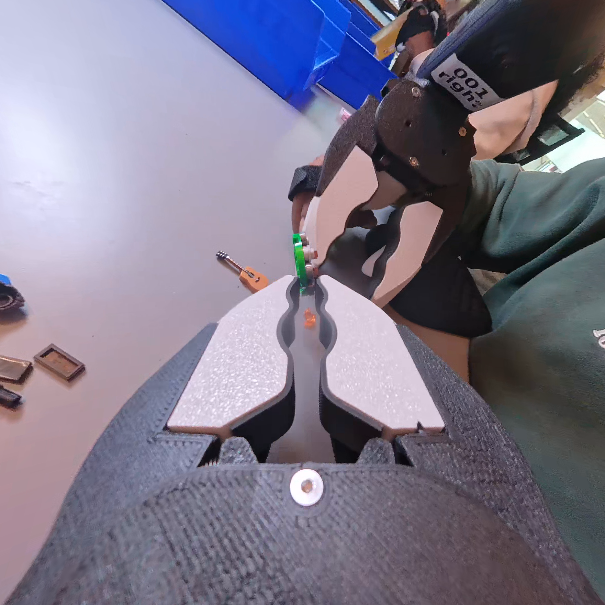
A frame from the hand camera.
**Question:** I want to know how far pixel (x=114, y=226) is from the camera.
**Answer:** 16.3 cm

**Question:** I want to know how far pixel (x=519, y=181) is from the camera.
**Answer:** 35.4 cm

**Question:** I want to know how far pixel (x=103, y=425) is from the camera.
**Answer:** 11.8 cm

**Question:** I want to know how far pixel (x=83, y=190) is from the camera.
**Answer:** 16.5 cm

**Question:** I want to know how far pixel (x=169, y=289) is from the camera.
**Answer:** 16.2 cm

